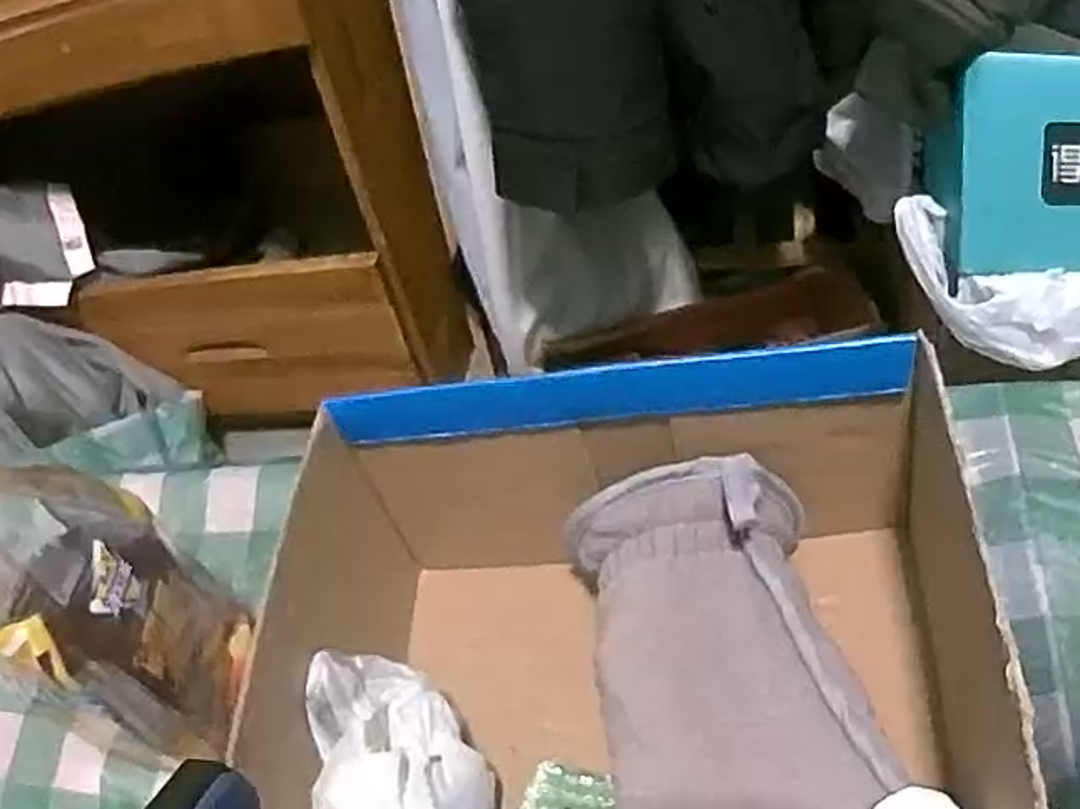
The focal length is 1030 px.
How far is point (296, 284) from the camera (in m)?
0.85
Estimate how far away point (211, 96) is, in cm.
104.1
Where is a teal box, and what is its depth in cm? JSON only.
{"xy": [1070, 161], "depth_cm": 55.2}
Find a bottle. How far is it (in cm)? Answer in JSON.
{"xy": [59, 577], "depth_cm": 29.5}
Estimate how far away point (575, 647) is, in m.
0.41
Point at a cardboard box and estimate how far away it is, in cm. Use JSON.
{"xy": [430, 508], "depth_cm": 41.4}
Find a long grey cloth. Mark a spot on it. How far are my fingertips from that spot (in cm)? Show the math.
Where the fingertips would meet: pixel (677, 736), depth ≈ 13.1 cm
Long grey cloth: pixel (754, 758), depth ≈ 32.6 cm
Forward = object depth − fingertip depth = 32.6 − 13.1 = 19.5 cm
Right of the fingertips ≈ 2.5 cm
Down from the fingertips ≈ 6.0 cm
Straight-line distance = √(forward² + right² + down²) = √(19.5² + 2.5² + 6.0²) = 20.6 cm
